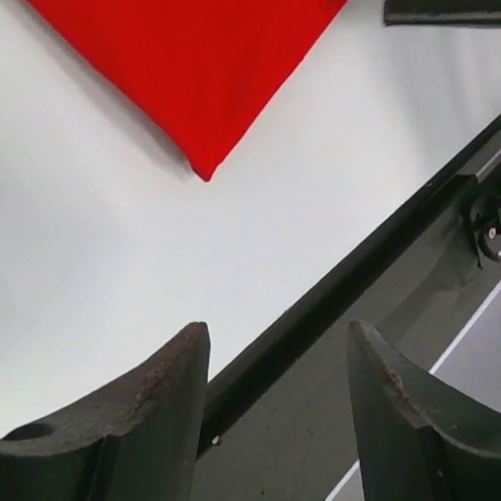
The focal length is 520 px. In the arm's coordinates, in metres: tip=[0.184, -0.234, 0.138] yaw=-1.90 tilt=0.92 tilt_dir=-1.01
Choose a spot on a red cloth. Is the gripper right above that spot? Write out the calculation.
Red cloth: pixel (199, 31)
Going straight down, the gripper lands at: (101, 266)
Error right in the picture: about 0.052 m
Error up in the picture: about 0.110 m
Picture right, in the arm's axes = (cos(yaw), sin(yaw)) = (cos(-1.90), sin(-1.90)) = (-0.323, -0.946)
Picture up, in the arm's axes = (-sin(yaw), cos(yaw)) = (0.946, -0.323)
Move = error right * picture right + error up * picture up = 0.052 * (-0.323, -0.946) + 0.110 * (0.946, -0.323) = (0.087, -0.085) m
Goal = tip + move = (0.184, -0.234) + (0.087, -0.085) = (0.271, -0.319) m
Distance to move = sqrt(0.087^2 + (-0.085)^2) = 0.122 m
Lined up (within 0.02 m)? 0.122 >= 0.02, so no
